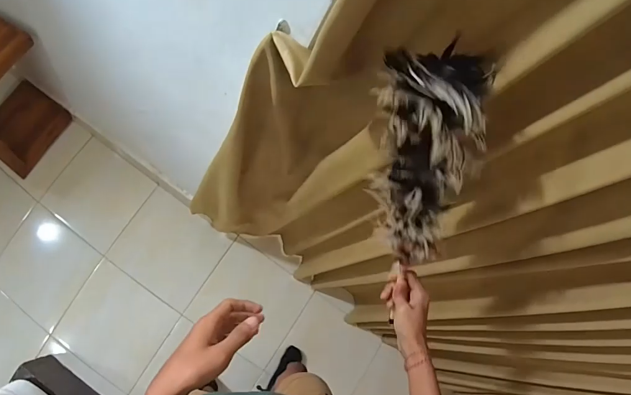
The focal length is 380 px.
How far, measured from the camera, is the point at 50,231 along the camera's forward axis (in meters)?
1.328

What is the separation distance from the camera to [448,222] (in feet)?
2.111

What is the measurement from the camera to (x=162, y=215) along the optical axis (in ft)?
4.776

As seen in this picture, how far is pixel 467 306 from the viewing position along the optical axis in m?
0.838

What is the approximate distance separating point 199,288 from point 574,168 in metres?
1.342

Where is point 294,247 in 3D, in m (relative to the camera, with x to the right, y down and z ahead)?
(-0.081, 0.196, 1.490)

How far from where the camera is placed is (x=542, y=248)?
547mm

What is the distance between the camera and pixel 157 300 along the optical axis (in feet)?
4.371

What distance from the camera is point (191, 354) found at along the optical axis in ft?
1.230

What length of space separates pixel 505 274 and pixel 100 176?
1518 mm

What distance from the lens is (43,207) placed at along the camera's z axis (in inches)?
52.01

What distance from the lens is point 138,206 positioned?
145.3 cm

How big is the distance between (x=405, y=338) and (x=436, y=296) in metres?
0.347

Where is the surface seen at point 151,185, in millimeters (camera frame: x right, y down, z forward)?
(-674, -64, 1485)

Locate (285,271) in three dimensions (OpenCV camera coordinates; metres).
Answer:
(-0.125, 0.308, 1.561)
